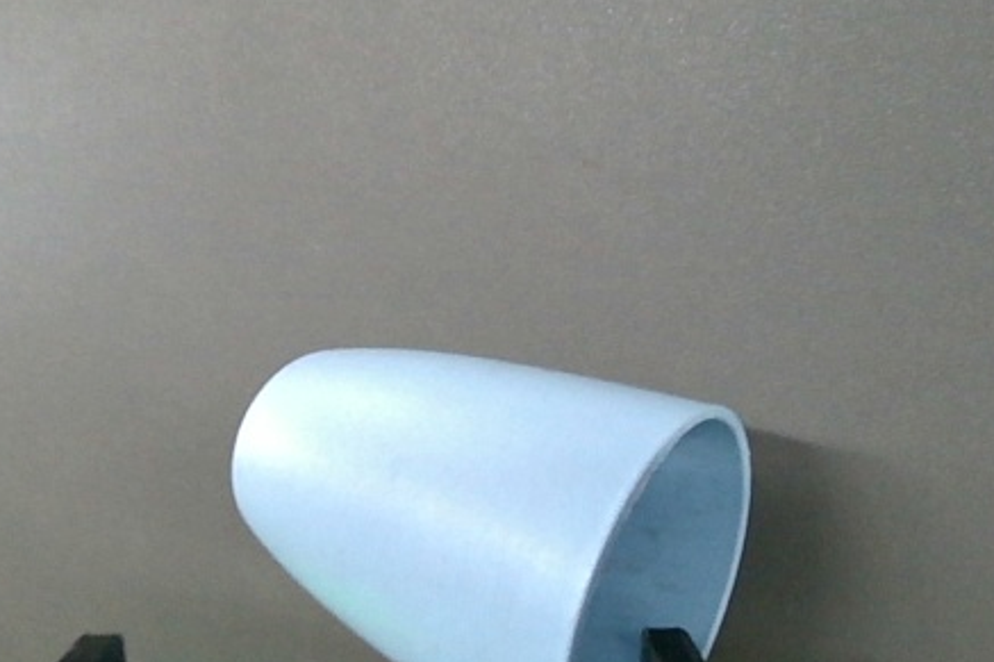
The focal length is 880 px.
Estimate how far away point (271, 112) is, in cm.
27.9
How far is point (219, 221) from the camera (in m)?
0.294
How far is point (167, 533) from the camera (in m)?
0.318
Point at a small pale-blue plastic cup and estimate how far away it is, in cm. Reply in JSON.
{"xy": [494, 517], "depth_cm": 14.5}
